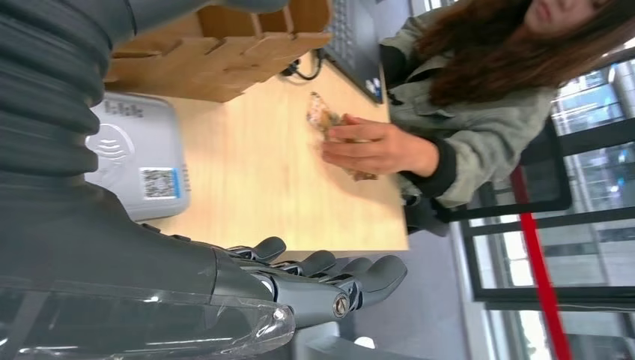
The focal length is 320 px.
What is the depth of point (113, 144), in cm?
21.7
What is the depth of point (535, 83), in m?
0.690
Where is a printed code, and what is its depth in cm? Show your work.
Location: (157, 176)
Edges: (158, 168), (158, 199)
Span in the image = 199 − 168 = 31 px
True span ≈ 2.2 cm
Depth = focal length × true span ÷ span in the image = 320 × 2.2 ÷ 31 = 22.7 cm
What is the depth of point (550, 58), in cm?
65.7
